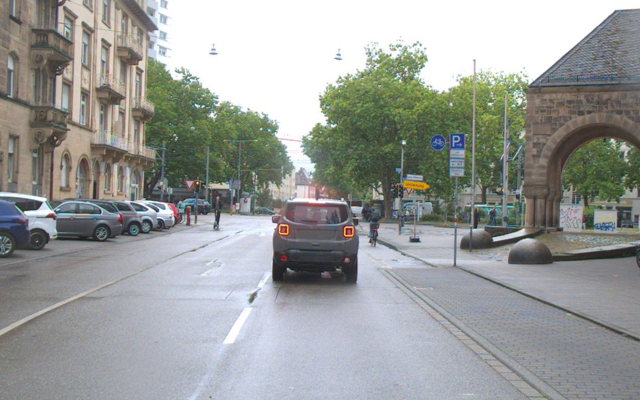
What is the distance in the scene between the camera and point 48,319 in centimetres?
993

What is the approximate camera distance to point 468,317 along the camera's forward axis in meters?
10.6

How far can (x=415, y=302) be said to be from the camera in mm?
12318

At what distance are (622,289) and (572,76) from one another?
72.1 ft

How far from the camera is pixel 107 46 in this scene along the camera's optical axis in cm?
5181

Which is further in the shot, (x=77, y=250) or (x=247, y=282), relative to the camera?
(x=77, y=250)

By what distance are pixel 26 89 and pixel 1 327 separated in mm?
30665

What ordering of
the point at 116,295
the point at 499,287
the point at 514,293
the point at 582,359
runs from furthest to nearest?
the point at 499,287 → the point at 514,293 → the point at 116,295 → the point at 582,359

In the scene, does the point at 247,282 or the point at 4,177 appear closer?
the point at 247,282

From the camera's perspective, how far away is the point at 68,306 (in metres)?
11.1

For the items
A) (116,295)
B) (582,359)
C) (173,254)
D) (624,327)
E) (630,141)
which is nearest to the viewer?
(582,359)

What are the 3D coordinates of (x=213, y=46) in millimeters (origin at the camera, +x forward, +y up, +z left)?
(40468, 7806, 5659)

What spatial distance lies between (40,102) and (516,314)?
3414 cm

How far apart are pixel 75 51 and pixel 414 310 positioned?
38.4 metres

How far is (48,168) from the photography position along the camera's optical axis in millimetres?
40700

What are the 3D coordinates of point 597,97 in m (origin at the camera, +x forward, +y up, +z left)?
(32.93, 4.28, -12.13)

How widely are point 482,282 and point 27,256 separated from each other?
471 inches

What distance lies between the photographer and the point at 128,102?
58.5 meters

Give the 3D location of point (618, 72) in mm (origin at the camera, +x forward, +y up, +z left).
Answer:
(32820, 5299, -13025)

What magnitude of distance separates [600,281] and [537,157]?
19.3m

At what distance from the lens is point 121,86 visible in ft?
188

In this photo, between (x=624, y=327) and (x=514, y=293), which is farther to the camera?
(x=514, y=293)

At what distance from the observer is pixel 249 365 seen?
23.5 ft
